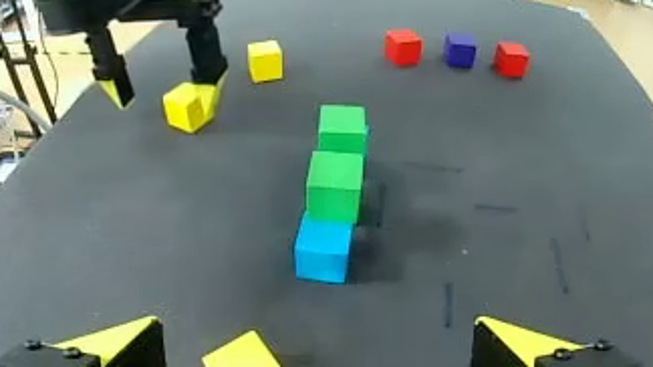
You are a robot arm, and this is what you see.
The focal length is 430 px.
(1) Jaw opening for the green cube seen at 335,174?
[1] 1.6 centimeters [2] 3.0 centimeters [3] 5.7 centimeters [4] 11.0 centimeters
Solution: [2]
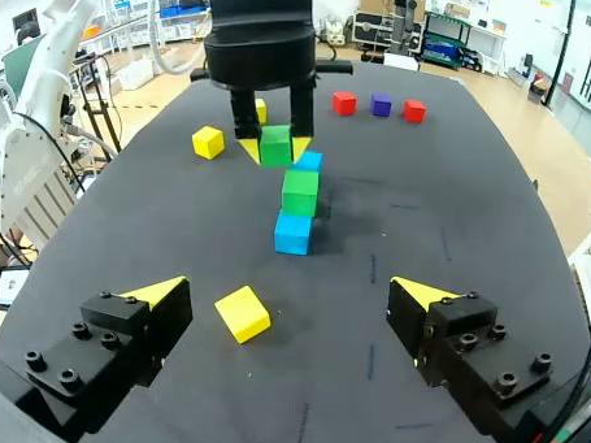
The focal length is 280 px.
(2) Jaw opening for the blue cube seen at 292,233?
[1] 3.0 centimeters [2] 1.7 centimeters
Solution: [1]
